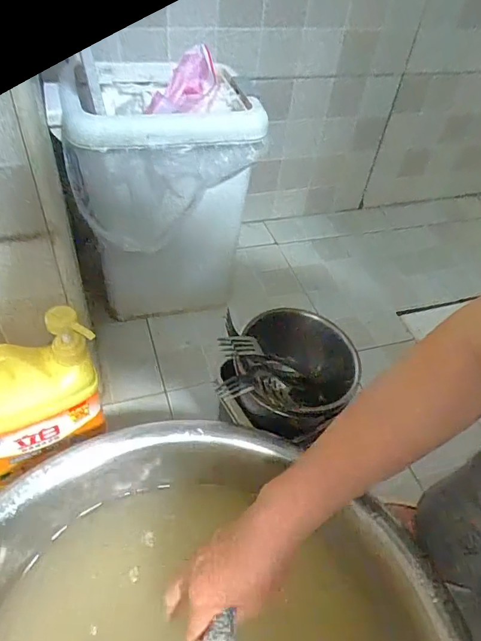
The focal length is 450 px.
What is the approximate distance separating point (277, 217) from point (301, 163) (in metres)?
0.128

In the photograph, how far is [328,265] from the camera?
0.940m

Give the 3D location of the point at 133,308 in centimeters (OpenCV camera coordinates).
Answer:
(-17.5, -2.0, 74.4)

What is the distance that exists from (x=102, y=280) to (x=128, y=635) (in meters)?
0.456

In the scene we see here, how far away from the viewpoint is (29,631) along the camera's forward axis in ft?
1.373

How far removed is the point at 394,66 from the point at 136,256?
2.186 ft

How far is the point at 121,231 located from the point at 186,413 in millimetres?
269

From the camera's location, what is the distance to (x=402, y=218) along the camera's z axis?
3.494 feet

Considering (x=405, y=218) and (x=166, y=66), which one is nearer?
(x=166, y=66)

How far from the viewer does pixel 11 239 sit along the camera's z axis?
44.1 centimetres

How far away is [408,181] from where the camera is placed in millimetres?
1034

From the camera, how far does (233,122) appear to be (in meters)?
0.576

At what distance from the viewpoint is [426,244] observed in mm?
1055

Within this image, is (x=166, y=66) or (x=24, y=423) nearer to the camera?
(x=24, y=423)

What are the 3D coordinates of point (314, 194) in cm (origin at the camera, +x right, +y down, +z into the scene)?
(17.1, -29.0, 104.0)

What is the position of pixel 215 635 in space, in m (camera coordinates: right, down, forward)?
(-0.020, 0.254, 0.365)

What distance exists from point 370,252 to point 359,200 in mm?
164

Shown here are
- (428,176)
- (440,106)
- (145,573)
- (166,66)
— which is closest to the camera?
(145,573)

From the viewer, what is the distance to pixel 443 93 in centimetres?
89.1

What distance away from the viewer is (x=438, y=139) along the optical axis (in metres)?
0.968

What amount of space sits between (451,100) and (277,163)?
36.4 centimetres

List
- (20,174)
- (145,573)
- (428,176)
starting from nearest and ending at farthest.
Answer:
1. (20,174)
2. (145,573)
3. (428,176)

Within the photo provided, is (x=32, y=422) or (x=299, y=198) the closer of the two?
(x=32, y=422)
